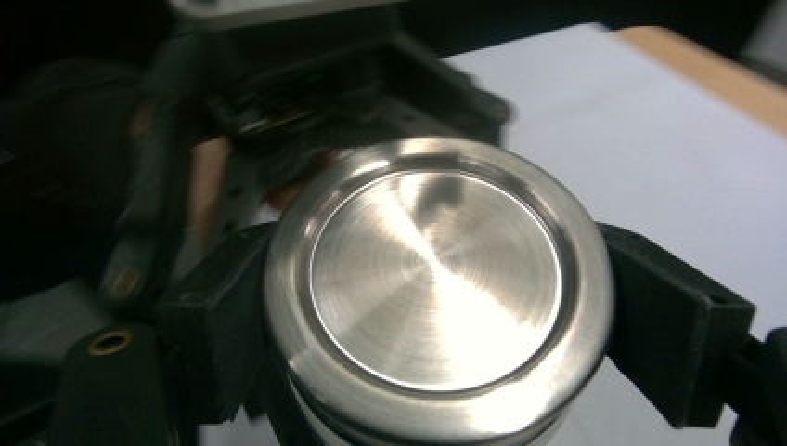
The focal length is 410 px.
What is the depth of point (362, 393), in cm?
6.5
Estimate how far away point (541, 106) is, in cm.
40.7
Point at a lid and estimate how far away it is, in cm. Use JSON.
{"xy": [438, 283], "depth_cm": 7.6}
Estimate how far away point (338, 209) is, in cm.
8.4
